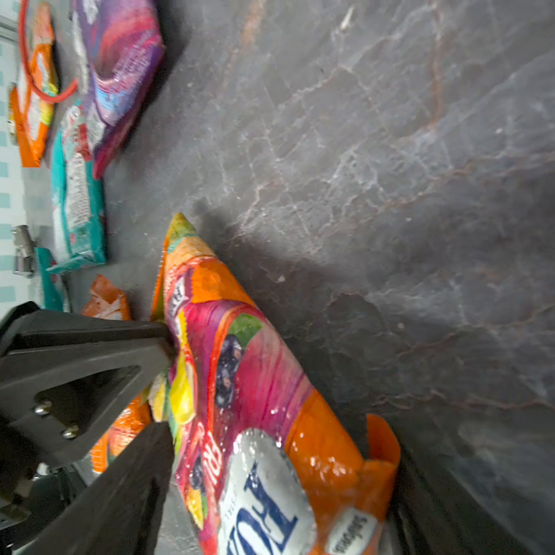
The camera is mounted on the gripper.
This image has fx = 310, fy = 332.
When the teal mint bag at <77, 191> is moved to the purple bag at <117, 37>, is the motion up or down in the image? up
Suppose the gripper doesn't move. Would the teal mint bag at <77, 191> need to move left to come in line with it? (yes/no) no
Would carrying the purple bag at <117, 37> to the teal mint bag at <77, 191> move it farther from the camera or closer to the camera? farther
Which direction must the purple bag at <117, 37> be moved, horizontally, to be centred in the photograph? right
